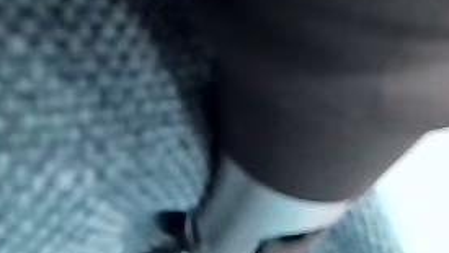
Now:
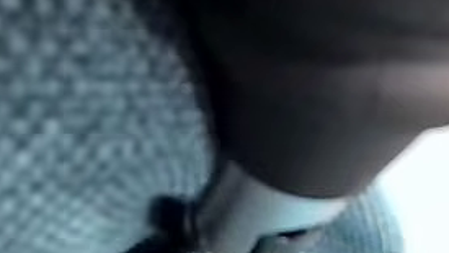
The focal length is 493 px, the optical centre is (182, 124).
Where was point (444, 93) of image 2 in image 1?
on the gripper
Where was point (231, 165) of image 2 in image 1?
on the gripper
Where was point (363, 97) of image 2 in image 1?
on the gripper
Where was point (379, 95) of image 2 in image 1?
on the gripper
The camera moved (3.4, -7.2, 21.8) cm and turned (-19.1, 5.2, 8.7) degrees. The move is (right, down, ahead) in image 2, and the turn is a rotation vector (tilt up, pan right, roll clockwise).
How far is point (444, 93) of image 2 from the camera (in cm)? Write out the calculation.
In image 1: it moves with the camera, so can't triangulate
Depth by eye ≈ 6.0 cm
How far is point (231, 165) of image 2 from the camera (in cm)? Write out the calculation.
In image 1: it moves with the camera, so can't triangulate
Depth by eye ≈ 7.7 cm
